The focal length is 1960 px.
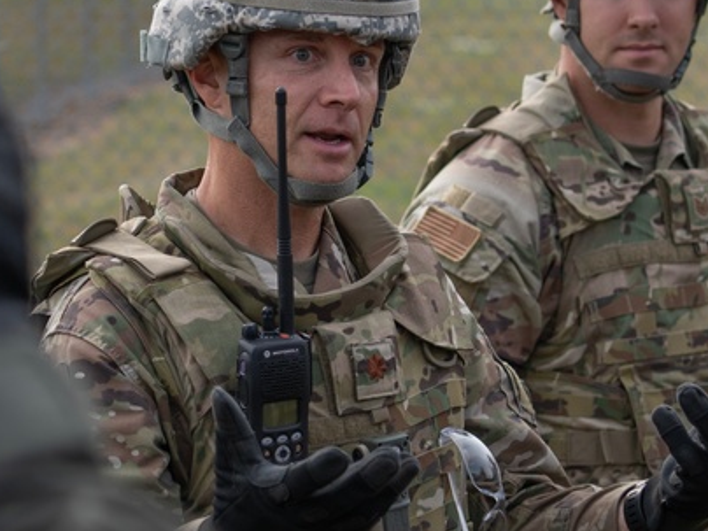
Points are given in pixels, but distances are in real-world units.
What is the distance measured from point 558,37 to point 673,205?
525mm

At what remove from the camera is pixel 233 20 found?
3392 mm

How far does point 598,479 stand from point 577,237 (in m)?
0.54

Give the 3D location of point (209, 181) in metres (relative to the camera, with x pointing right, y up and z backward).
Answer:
(-0.25, 0.15, -3.46)

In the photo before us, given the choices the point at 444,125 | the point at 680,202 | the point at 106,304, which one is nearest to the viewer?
the point at 106,304

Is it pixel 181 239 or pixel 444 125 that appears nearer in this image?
pixel 181 239

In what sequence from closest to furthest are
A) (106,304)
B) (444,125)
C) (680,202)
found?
(106,304) < (680,202) < (444,125)

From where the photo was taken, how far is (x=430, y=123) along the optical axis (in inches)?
532

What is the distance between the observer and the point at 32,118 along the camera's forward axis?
12097mm

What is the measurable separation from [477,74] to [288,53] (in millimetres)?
10090

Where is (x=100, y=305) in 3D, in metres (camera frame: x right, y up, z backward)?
(-0.40, -0.06, -3.13)

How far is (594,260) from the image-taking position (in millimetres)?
4402

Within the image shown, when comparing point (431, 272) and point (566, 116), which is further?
point (566, 116)

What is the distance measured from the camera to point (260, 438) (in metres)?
3.00

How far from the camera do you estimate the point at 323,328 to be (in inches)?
127

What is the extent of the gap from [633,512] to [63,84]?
1076 centimetres

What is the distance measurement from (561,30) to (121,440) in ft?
6.97

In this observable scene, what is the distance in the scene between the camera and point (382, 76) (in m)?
3.61

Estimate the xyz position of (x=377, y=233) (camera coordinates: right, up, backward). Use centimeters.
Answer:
(4, 6, -349)

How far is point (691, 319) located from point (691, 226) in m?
0.22

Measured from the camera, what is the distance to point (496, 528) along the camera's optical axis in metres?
3.45

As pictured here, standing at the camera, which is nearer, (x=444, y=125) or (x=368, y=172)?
(x=368, y=172)

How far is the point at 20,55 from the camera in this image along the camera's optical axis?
13.1m
